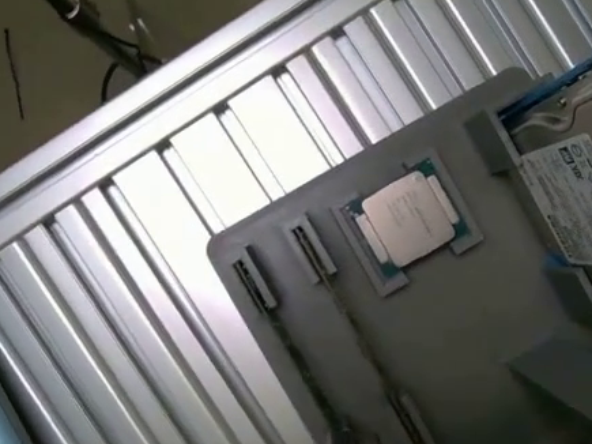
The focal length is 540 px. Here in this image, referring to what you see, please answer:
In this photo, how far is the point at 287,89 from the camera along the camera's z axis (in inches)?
12.40

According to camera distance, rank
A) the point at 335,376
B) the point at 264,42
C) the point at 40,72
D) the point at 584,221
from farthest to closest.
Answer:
the point at 40,72
the point at 264,42
the point at 335,376
the point at 584,221

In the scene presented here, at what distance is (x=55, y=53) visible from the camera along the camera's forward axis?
1252mm

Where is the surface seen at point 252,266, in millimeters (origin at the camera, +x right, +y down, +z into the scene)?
(-22, 23, 279)

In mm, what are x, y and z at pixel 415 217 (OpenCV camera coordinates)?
(64, -2, 286)

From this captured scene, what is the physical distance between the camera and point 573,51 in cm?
30.8

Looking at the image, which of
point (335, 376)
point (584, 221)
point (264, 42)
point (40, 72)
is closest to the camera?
point (584, 221)

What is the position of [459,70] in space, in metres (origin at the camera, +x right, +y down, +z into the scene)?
(0.094, -0.087, 0.309)

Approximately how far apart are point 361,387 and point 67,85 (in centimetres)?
117.2

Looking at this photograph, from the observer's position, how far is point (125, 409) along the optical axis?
312 mm

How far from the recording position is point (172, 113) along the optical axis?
31.5 cm

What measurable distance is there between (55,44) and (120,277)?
1128 millimetres

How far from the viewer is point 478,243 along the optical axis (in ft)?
0.977

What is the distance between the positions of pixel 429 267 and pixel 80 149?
0.694 ft

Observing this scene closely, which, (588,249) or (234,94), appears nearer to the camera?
(588,249)

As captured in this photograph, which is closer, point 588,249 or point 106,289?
point 588,249

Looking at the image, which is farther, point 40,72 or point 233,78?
point 40,72

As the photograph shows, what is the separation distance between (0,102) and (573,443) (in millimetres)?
1337

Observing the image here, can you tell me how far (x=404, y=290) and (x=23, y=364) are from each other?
0.743 feet

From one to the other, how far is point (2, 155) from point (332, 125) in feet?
3.844

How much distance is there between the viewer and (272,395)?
306 millimetres

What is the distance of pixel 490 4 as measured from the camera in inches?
12.24

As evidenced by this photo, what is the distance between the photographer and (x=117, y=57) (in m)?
0.629
